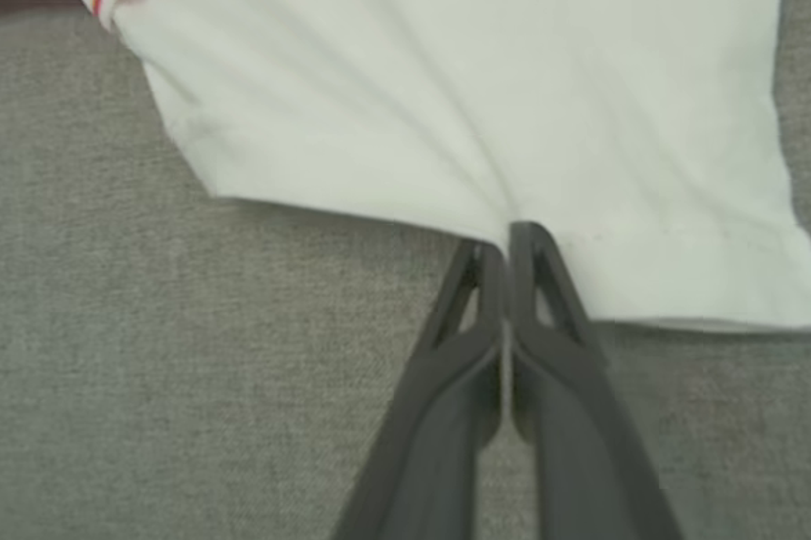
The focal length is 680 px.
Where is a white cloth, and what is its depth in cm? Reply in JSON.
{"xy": [448, 29], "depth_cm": 13.1}
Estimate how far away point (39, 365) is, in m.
0.155
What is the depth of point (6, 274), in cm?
16.4
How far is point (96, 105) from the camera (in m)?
0.163
